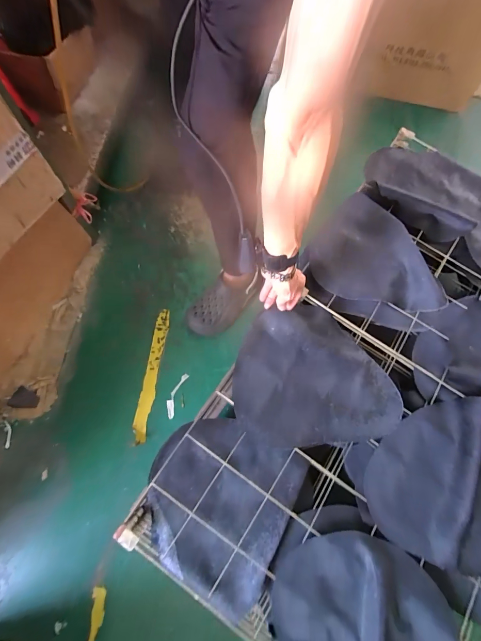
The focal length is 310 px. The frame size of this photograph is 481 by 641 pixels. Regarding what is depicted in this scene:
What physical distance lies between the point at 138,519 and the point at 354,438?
1.515ft

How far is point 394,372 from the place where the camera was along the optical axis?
706 mm

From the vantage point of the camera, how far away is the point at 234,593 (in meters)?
0.549

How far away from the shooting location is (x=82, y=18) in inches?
37.27

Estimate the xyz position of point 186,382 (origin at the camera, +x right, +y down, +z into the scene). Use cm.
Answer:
(-15.6, 17.9, 89.2)

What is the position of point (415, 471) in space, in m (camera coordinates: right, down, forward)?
(0.348, 0.302, 0.613)

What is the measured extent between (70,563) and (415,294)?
107.2 cm

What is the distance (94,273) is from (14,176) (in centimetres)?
41.4

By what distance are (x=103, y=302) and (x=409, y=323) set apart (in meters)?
0.869

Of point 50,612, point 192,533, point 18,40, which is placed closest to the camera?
point 192,533

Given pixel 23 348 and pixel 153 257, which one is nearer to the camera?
pixel 23 348

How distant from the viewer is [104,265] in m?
1.008

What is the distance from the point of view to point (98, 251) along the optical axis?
1016 mm

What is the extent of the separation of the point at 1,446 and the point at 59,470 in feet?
0.552

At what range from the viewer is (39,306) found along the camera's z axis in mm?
858

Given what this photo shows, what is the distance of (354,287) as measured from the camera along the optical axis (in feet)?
2.391

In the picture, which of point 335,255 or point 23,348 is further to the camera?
point 23,348

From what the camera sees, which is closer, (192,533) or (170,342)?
(192,533)

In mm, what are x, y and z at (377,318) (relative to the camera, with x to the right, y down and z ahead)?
(324, -4, 729)

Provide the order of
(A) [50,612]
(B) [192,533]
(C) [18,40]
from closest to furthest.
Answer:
(B) [192,533], (A) [50,612], (C) [18,40]

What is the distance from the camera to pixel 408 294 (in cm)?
75.2

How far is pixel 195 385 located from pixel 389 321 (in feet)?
1.778

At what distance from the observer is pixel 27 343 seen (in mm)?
853
